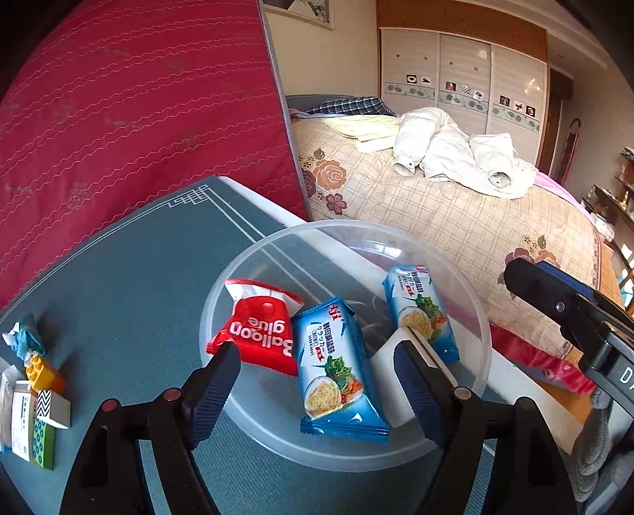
Between the blue cracker packet at (337, 369) and the teal table at (139, 277), which is nearer the lens?
=> the blue cracker packet
Between the surface at (151, 237) and the bed at (456, 206), which is nearer the lens?
=> the surface at (151, 237)
Between the red Balloon glue packet at (258, 329) and the red mattress at (139, 119), which is nearer the lens?
=> the red Balloon glue packet
Between the surface at (394, 311) and the surface at (272, 369), which is nearer the lens?
=> the surface at (272, 369)
Between the surface at (425, 208) and the surface at (240, 141), which is nearer the lens?
=> the surface at (240, 141)
Between the surface at (369, 300) and the surface at (494, 323), which is nearer the lens?
=> the surface at (369, 300)
